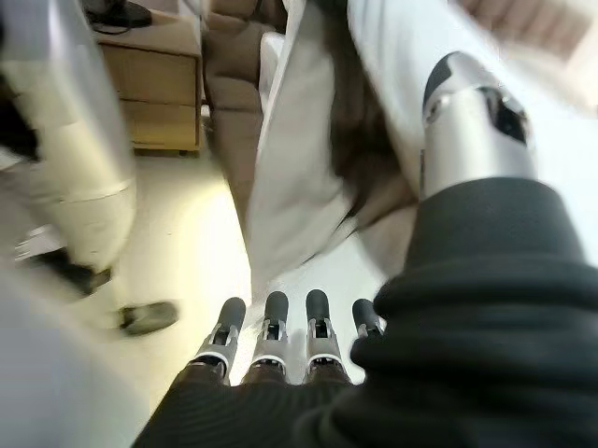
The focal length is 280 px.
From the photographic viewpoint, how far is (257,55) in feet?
3.397

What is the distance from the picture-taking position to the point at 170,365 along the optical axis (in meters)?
0.552

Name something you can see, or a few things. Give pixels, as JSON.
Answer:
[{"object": "nightstand", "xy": [154, 76]}]
